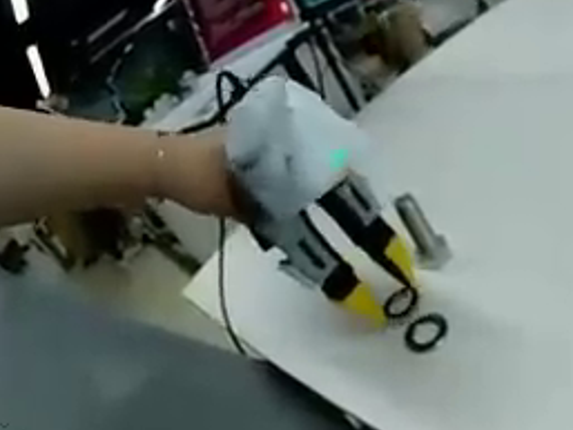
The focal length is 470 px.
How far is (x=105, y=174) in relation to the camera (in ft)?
1.107

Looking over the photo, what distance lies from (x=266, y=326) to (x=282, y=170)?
0.260 m

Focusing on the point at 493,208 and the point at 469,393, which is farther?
the point at 493,208

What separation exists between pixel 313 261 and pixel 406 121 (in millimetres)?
412

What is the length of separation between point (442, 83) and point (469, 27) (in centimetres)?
31.0

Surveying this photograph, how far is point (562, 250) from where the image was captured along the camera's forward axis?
0.316 meters

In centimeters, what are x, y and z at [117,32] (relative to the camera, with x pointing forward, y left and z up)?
(521.6, 222.4, 219.1)

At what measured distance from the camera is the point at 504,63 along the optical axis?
0.666 metres

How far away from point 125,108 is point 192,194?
4.684m

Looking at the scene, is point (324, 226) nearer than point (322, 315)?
No

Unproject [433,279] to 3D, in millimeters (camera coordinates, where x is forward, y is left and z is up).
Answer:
(382, -124, -55)

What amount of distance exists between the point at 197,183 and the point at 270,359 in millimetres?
199

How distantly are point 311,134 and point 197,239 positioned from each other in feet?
7.902

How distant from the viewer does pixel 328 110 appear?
28.2 centimetres

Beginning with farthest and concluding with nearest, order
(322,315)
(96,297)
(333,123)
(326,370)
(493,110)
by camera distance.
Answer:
(96,297), (493,110), (322,315), (326,370), (333,123)

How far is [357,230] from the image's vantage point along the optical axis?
361 millimetres

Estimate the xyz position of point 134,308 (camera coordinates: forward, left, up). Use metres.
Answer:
(3.096, 1.076, -0.579)

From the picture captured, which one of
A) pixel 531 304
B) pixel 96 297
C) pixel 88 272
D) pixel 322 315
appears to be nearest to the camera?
pixel 531 304

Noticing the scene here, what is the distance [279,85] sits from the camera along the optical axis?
258 millimetres

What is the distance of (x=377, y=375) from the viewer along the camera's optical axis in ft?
1.114

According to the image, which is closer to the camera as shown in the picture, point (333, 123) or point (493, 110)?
point (333, 123)

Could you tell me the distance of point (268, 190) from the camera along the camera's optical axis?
27.6 centimetres

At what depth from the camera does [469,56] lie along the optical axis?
0.764 m
